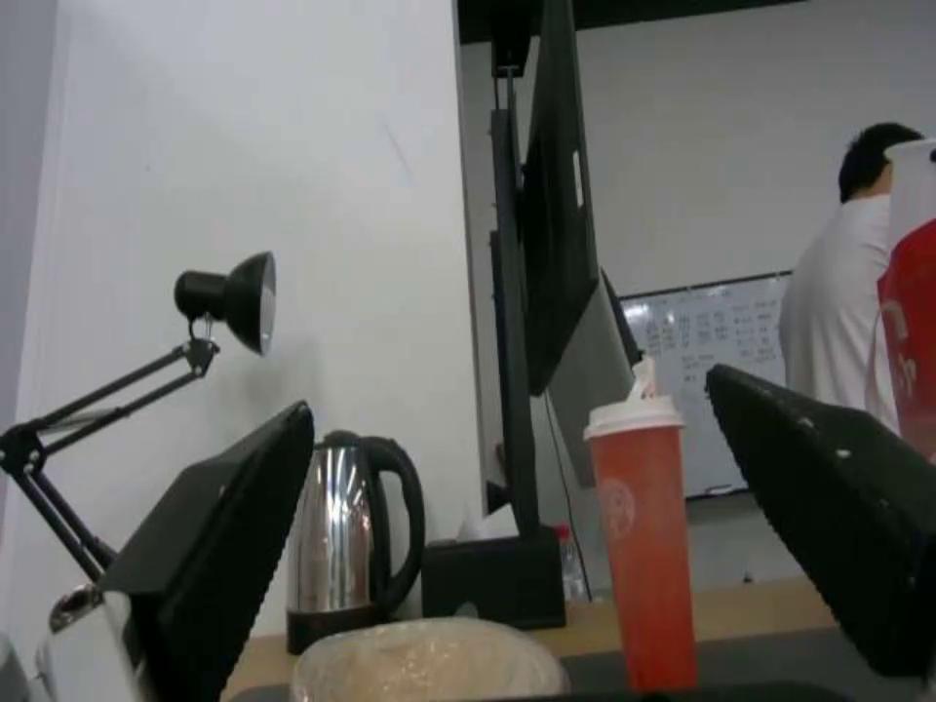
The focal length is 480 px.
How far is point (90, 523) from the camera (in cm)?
84.4
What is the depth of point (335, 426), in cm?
86.4
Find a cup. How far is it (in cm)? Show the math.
Pixel: (643, 556)
Edges: (606, 534), (685, 519)
Apparent size = √((685 − 606)² + (534 − 519)²) = 80 px
Actual size ≈ 6.7 cm
Depth = focal length × actual size / apparent size = 480 × 6.7 / 80 = 40.2 cm
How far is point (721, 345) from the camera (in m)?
2.515
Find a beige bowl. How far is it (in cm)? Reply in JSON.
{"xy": [429, 662], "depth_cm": 37.1}
